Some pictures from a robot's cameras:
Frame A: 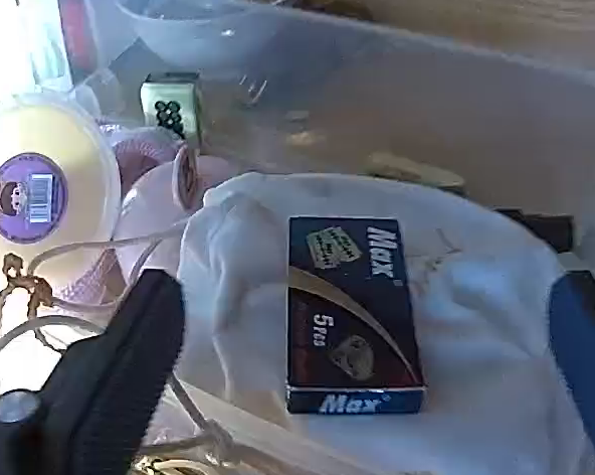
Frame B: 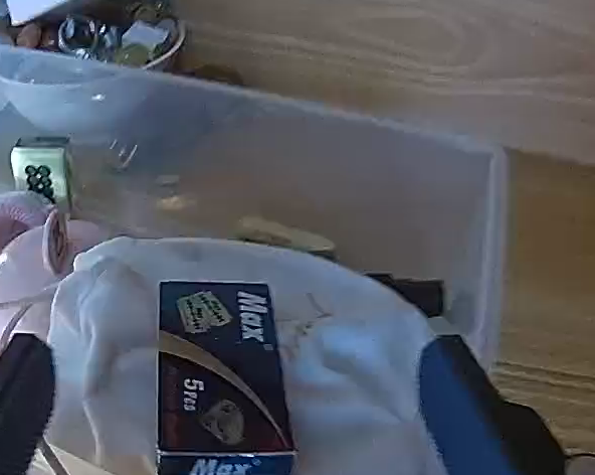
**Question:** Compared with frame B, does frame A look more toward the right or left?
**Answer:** left

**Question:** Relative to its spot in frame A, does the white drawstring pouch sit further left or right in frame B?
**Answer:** left

